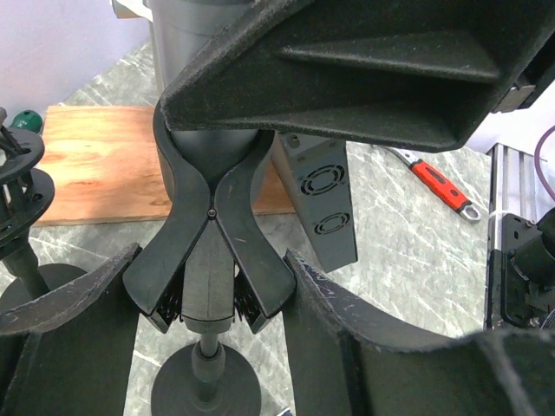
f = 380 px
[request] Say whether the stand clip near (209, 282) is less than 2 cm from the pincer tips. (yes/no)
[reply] no
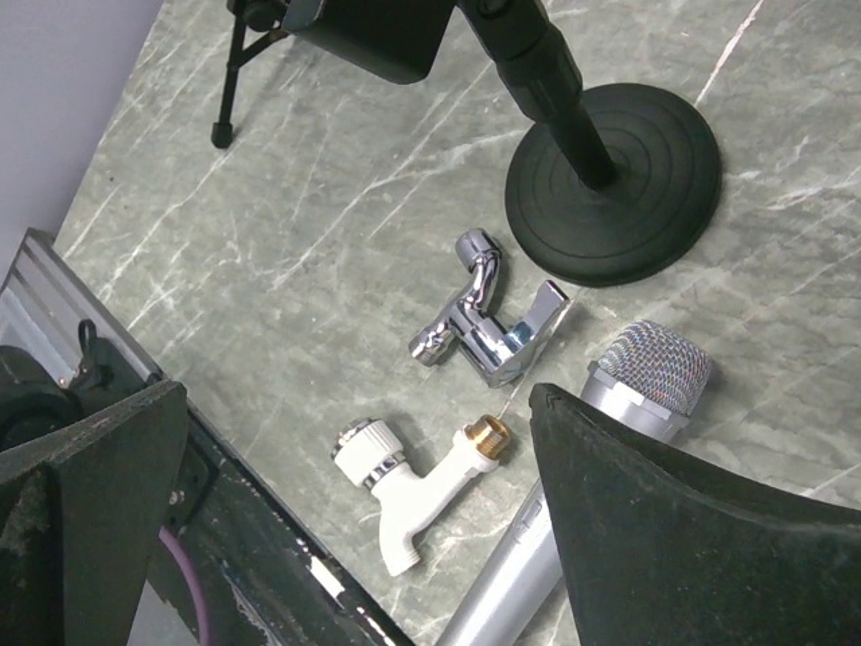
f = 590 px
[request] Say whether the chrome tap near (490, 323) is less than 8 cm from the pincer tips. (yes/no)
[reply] no
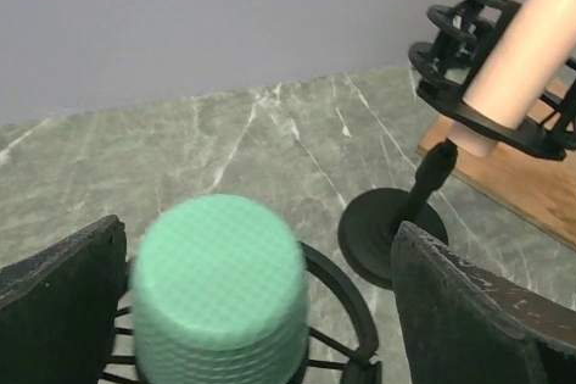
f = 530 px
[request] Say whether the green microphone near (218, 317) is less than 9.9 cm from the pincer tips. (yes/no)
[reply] yes
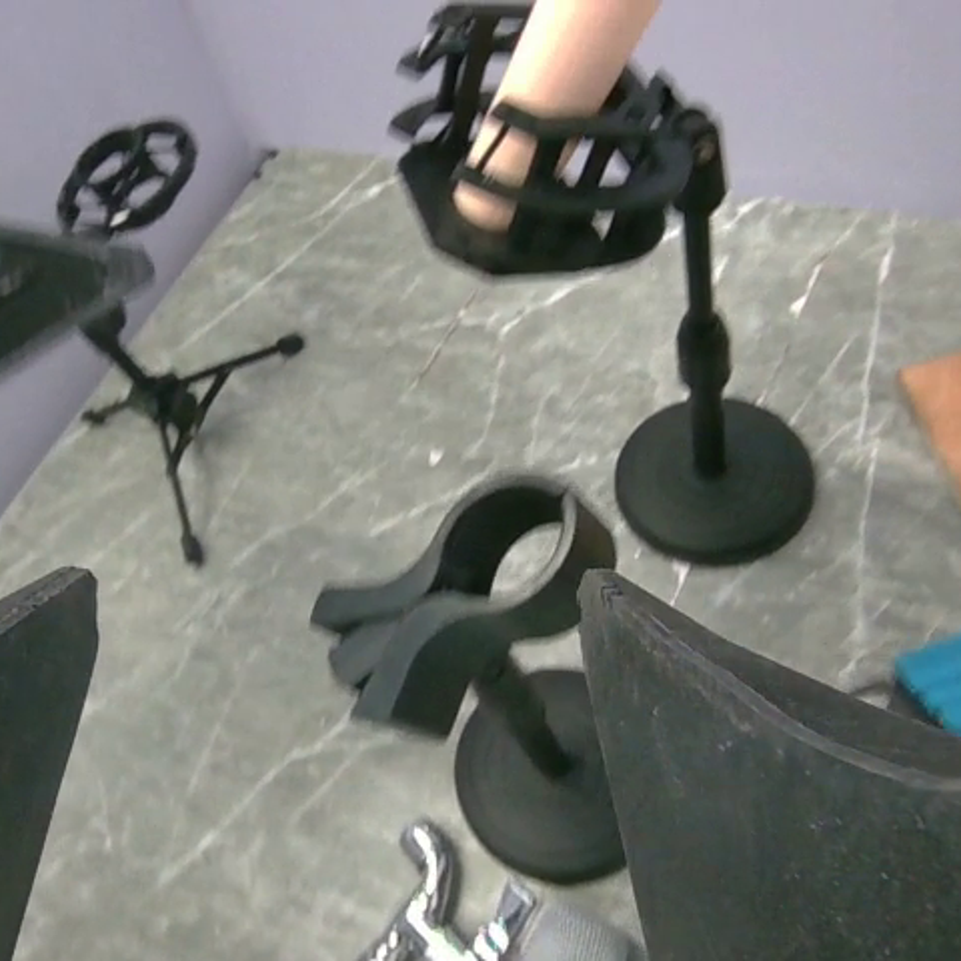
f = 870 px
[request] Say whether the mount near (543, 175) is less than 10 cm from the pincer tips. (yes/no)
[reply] no
